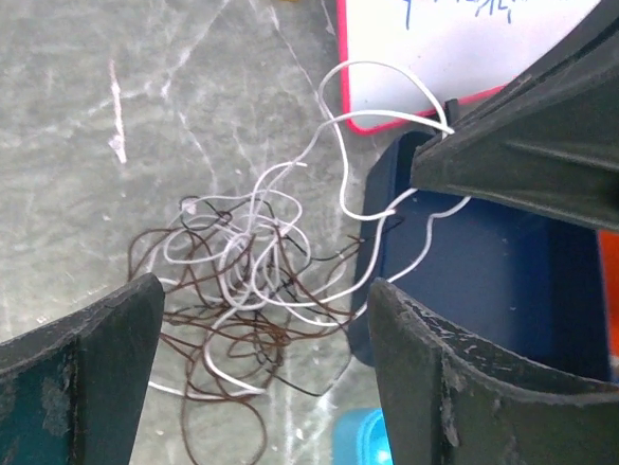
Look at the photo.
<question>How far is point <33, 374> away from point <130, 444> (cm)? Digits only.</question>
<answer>5.4</answer>
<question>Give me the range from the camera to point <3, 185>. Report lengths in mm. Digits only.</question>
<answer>330</answer>
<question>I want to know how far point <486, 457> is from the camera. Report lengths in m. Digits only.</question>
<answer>0.064</answer>
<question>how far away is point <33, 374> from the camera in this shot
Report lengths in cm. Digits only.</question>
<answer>7.1</answer>
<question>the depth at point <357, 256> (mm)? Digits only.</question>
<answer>386</answer>
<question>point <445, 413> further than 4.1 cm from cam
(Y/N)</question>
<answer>Y</answer>
